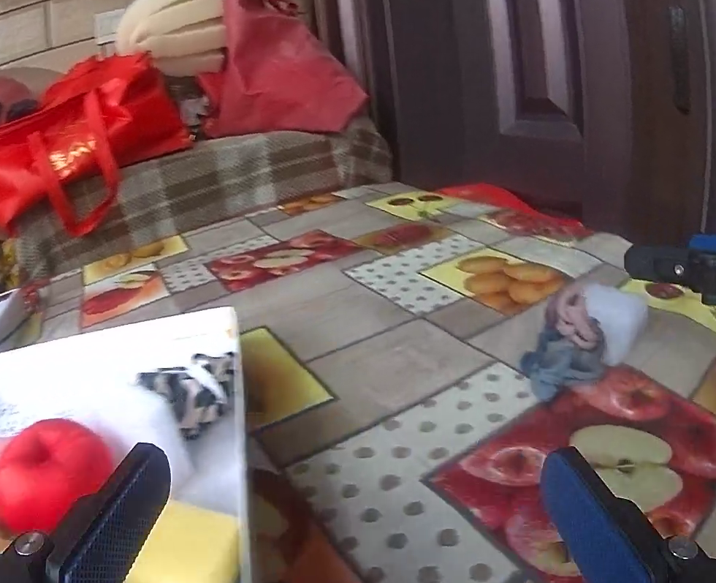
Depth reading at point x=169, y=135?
73.3 cm
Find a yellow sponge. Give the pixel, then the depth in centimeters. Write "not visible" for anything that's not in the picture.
x=184, y=562, 13.1 cm
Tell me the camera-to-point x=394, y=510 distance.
18.5 cm
